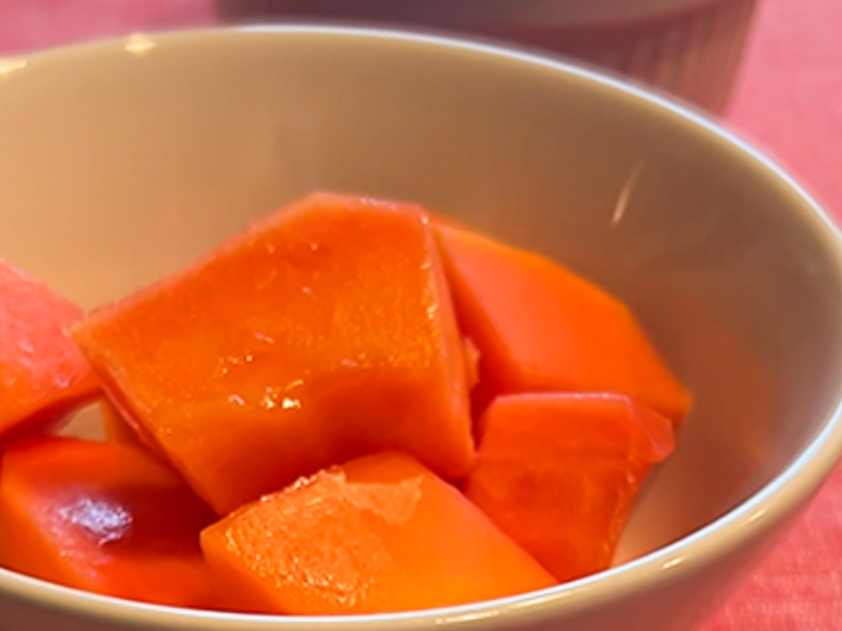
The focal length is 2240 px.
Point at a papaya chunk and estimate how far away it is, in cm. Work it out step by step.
Pixel: (293, 349)
Endpoints: (104, 383), (455, 322)
Apparent size = √((455 − 104)² + (383 − 322)²) = 356 px
Actual size ≈ 3.7 cm
Distance = focal length × actual size ÷ apparent size = 2240 × 3.7 ÷ 356 = 23.3 cm
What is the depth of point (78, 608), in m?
0.19
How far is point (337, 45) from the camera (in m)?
0.27
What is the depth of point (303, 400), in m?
0.23
